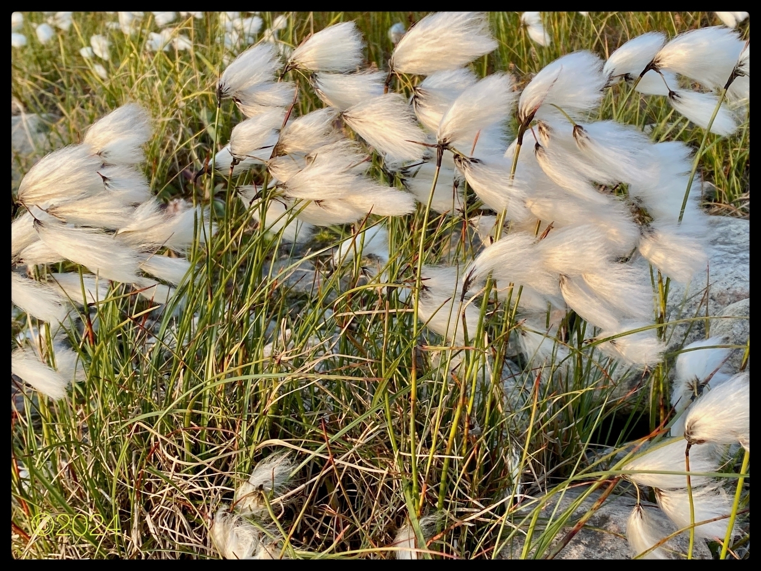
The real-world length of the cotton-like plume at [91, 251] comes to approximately 4.4 cm.
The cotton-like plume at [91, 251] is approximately 1.5 cm in width.
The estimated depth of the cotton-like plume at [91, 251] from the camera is 42.6 cm.
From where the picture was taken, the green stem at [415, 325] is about 44.6 cm away.
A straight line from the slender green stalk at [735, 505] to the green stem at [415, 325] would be 14.2 cm long.
